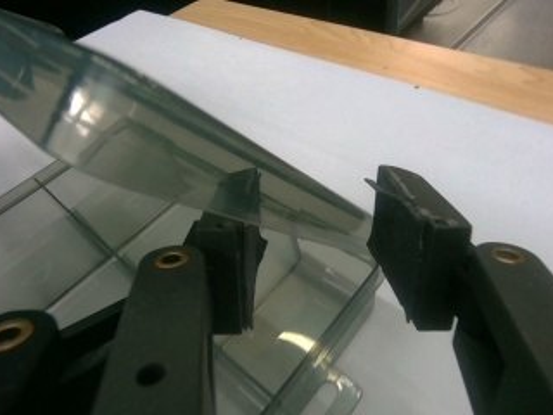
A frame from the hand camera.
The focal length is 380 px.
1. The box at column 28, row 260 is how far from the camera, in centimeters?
around 19.3 centimeters
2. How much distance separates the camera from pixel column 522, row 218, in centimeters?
around 19.2 centimeters
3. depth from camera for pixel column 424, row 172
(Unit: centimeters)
around 22.6 centimeters
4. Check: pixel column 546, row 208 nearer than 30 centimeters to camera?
yes
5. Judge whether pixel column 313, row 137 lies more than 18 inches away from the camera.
no
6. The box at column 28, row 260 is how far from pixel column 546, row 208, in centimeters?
around 27.0 centimeters
